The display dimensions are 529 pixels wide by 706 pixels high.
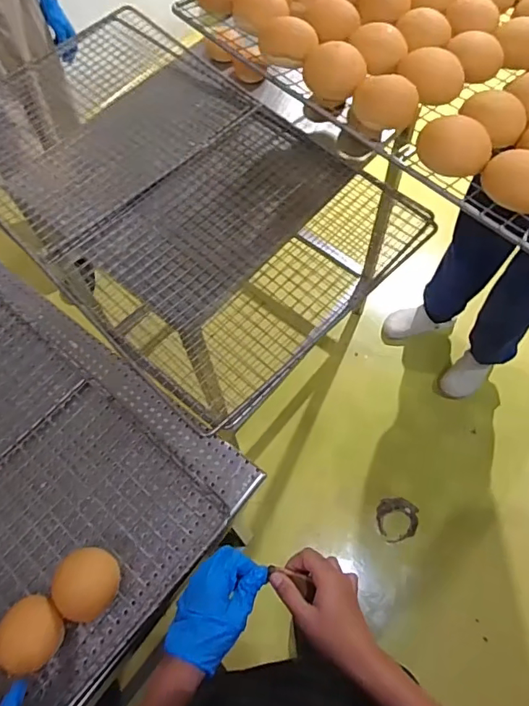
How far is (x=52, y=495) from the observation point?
66.8 centimetres

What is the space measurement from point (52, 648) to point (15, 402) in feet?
1.14

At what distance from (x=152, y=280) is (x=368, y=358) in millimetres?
1019

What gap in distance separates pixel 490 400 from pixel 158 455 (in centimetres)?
126.7

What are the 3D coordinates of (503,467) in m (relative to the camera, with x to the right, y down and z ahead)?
(0.740, 0.353, 1.510)

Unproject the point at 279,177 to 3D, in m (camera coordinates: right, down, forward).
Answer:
(0.029, -0.331, 0.921)

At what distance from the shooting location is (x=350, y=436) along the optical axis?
62.05 inches

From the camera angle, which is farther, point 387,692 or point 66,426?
point 66,426

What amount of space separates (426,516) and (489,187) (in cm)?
116.6

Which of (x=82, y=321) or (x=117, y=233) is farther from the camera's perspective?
(x=117, y=233)

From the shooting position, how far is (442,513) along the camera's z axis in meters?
1.47

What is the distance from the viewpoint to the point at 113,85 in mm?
1039

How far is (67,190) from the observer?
0.92 meters

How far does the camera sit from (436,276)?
157.7 centimetres

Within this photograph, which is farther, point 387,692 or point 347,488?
point 347,488

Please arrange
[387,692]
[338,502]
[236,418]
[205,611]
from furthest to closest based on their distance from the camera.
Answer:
[338,502] → [236,418] → [205,611] → [387,692]

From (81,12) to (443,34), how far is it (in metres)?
1.87

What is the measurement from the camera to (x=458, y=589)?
53.24 inches

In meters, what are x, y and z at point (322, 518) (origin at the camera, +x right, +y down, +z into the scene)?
(0.170, 0.486, 1.435)

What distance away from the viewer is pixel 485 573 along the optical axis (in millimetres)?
1378

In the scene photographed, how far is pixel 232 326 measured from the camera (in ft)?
2.56

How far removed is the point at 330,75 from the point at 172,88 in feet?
1.72

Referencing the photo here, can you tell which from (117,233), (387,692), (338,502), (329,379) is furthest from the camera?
(329,379)
